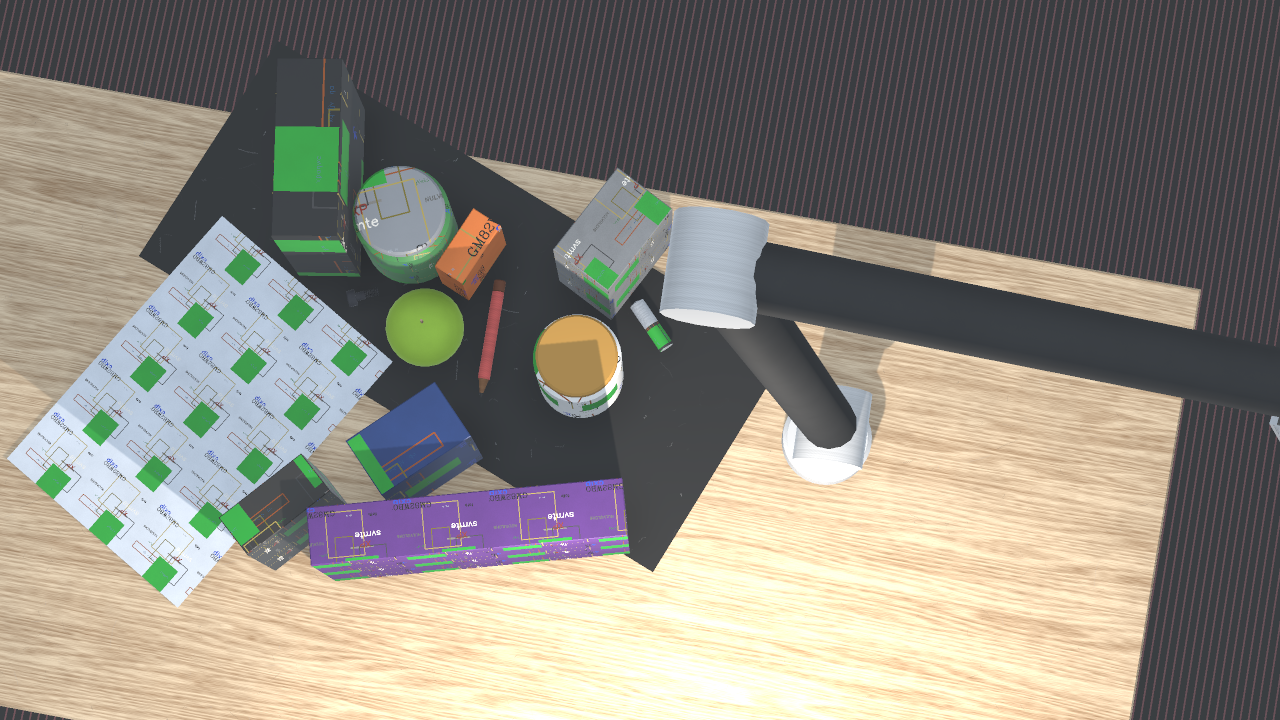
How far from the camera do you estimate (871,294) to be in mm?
1913

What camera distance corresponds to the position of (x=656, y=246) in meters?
2.666

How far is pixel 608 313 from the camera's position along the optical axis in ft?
8.885

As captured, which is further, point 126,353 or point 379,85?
point 379,85

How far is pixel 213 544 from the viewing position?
8.899 ft

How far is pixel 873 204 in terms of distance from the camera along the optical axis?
3.560 metres

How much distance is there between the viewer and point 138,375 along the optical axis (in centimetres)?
273.5

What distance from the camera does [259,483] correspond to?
2.720m

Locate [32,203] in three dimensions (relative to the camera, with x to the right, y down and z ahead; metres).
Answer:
(-0.564, -0.145, 2.761)

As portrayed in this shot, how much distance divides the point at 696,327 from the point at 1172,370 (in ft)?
2.702

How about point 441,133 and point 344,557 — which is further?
point 441,133

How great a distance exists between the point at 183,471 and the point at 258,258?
0.683ft

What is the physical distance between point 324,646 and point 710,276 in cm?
94.2

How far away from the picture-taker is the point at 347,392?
2.731 m

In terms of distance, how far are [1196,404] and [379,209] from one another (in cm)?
128.6

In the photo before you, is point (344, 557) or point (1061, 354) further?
point (344, 557)

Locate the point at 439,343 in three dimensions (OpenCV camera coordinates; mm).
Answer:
(-181, -15, 2679)
